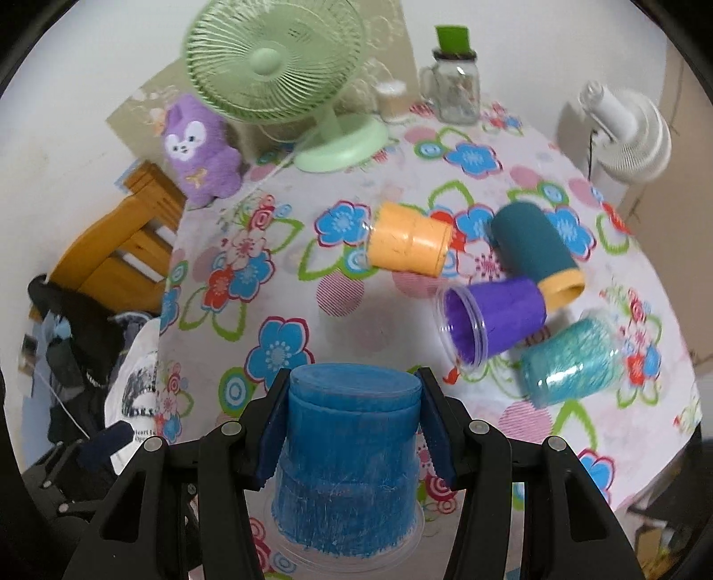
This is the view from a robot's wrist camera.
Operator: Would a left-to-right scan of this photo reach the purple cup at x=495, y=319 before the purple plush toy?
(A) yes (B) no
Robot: B
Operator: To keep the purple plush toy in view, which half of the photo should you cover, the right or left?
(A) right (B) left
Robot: A
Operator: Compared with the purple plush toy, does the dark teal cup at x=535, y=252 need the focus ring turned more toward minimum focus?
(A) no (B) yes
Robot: B
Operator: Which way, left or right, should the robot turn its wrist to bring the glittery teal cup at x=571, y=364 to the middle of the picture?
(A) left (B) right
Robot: B
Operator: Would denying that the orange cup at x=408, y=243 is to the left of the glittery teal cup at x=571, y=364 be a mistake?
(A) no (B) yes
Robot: B
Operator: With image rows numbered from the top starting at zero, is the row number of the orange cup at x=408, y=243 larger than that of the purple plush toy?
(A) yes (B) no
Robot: A
